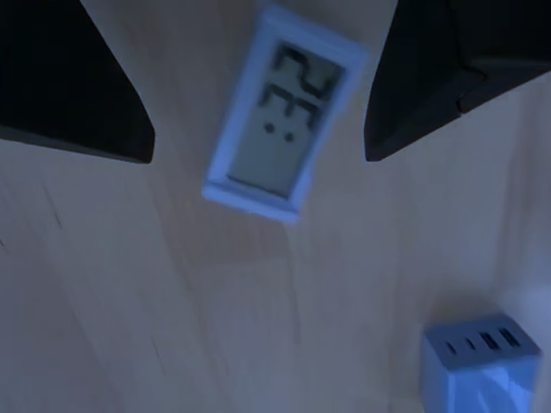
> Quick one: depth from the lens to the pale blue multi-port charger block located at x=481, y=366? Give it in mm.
Around 159 millimetres
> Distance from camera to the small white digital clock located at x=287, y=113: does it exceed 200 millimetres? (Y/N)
N
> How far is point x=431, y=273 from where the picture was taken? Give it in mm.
Around 167 millimetres
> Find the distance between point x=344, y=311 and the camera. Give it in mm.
Around 173 millimetres
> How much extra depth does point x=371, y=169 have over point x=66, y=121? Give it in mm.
Around 68 millimetres
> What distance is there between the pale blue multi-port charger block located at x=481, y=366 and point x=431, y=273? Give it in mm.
Around 45 millimetres
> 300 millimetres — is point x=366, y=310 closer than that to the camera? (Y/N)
Y
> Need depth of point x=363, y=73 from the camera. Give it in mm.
Around 126 millimetres
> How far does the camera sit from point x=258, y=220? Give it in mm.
Around 148 millimetres
